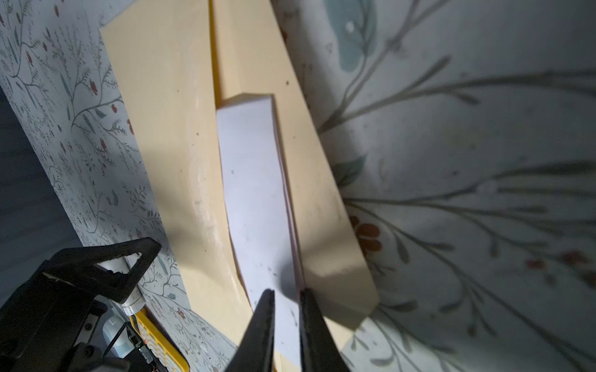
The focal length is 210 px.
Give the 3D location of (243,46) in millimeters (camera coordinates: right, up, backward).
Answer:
(-16, 45, -75)

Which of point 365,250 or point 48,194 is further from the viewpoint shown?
point 48,194

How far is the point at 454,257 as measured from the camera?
61mm

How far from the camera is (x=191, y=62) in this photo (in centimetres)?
9.1

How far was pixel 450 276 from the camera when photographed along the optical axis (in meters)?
0.063

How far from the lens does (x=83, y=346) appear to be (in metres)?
0.162

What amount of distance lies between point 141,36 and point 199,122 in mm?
54

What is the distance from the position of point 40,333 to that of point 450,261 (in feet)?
0.814

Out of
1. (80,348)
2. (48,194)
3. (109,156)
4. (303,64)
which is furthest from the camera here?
(48,194)

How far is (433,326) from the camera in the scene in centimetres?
7.2

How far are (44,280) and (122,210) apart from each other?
0.084 metres

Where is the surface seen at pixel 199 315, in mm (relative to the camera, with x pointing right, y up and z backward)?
(-83, -119, -198)

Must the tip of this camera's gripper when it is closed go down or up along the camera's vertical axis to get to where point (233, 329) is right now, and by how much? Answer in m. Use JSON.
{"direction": "down", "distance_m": 0.059}

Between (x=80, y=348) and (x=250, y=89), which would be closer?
(x=250, y=89)

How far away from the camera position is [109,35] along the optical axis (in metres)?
0.125

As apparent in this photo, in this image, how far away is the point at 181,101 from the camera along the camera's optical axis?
0.104 metres

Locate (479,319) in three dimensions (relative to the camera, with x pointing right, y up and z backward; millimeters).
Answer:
(58, -39, -63)

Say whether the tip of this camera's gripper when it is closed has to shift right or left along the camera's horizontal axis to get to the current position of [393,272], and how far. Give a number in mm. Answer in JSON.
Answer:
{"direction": "right", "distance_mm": 38}

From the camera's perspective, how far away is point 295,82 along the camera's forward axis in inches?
2.71

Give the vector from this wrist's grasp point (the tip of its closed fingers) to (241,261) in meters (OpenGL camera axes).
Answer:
(-0.026, 0.007, -0.026)

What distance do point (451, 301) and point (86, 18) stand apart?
0.779 feet

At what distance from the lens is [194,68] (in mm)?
91

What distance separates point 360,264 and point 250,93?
0.073 m

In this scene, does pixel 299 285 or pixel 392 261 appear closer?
pixel 392 261

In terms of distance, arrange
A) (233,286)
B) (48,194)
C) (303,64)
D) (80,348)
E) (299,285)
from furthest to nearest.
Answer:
1. (48,194)
2. (80,348)
3. (233,286)
4. (299,285)
5. (303,64)

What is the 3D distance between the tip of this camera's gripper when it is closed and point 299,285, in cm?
0.9

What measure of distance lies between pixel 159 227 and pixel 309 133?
177mm
